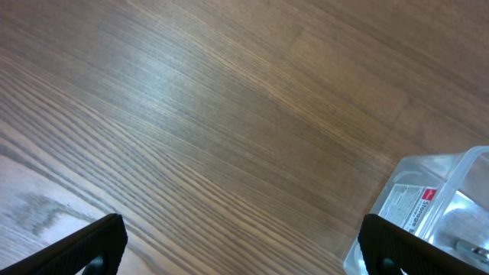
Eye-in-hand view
Q1. you're the gripper. is the white label at pixel (428, 210) less than 4 inches from your fingertips? (yes/no)
A1. no

